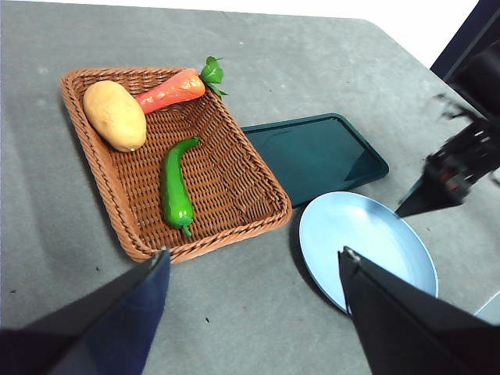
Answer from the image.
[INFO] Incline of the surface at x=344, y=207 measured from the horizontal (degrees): 37
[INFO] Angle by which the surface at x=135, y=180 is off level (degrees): 5
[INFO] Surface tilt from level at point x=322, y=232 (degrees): 5
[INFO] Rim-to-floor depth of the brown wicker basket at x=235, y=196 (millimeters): 52
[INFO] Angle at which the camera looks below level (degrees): 46
